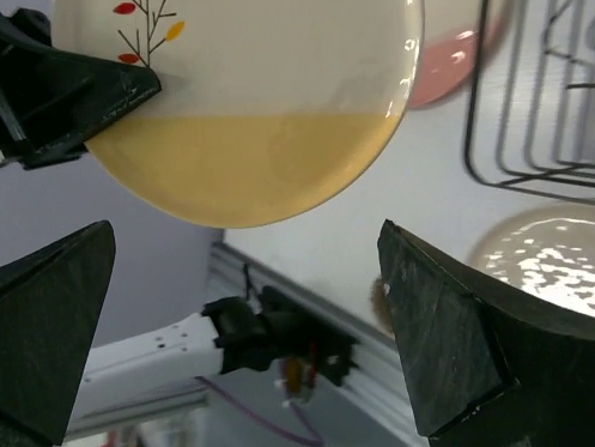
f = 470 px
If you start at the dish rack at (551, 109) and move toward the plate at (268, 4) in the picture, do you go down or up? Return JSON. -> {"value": "up"}
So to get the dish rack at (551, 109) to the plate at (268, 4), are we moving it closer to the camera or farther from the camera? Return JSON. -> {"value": "closer"}
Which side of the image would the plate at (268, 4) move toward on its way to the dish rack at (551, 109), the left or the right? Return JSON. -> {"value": "right"}
